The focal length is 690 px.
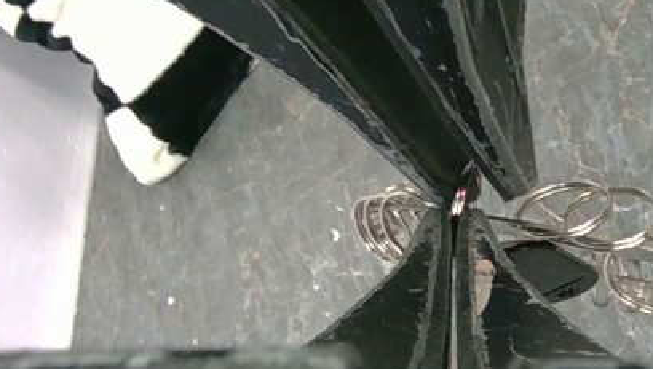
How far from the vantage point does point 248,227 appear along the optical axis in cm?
66.2

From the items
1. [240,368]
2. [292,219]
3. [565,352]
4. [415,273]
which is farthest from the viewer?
[292,219]

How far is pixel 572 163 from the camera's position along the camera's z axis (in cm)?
46.7

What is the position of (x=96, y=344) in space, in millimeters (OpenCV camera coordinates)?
(-225, 159, 764)

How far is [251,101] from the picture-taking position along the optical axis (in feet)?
2.29

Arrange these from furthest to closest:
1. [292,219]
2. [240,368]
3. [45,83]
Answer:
[45,83] > [292,219] > [240,368]

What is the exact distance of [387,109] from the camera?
12.4 centimetres

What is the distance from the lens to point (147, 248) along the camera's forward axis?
74.8 cm

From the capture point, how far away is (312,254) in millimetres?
605

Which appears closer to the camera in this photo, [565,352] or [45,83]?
[565,352]

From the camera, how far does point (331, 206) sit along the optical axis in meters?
0.60

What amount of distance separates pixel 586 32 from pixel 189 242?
0.43m

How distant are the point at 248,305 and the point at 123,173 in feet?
0.82

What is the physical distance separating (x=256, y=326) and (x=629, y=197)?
342 millimetres

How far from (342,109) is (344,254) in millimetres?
463

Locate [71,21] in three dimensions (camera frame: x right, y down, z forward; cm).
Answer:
(-22.8, -15.0, 67.7)

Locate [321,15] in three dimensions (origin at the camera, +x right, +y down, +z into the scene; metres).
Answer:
(-0.001, -0.027, 0.112)

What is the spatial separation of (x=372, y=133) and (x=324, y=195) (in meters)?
0.48

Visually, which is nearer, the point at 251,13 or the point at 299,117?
the point at 251,13

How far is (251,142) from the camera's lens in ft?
2.25

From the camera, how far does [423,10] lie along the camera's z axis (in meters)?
0.10

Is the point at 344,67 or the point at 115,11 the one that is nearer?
the point at 344,67
